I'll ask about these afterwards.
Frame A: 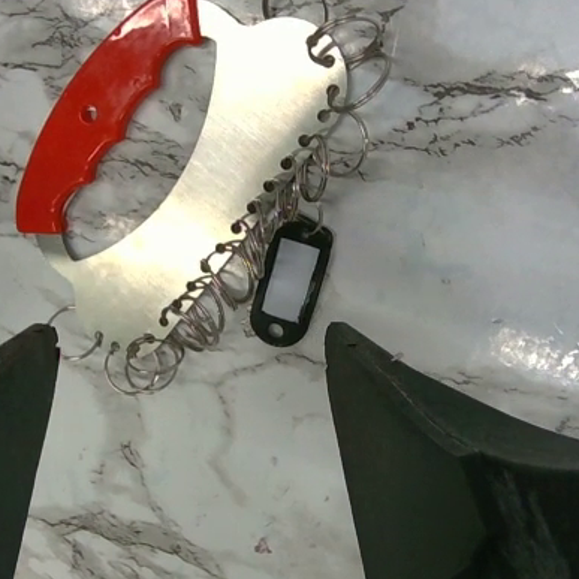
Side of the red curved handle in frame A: left.
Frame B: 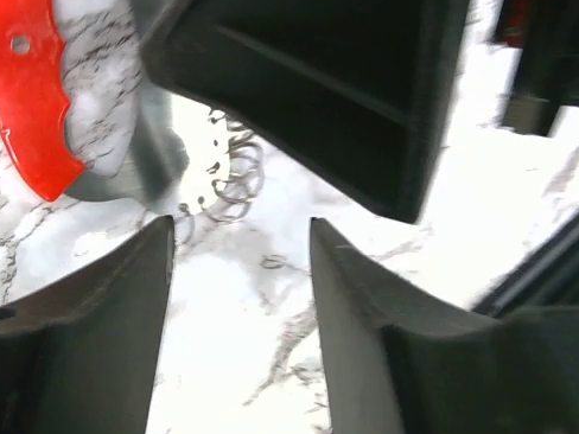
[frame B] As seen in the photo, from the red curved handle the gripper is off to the right.
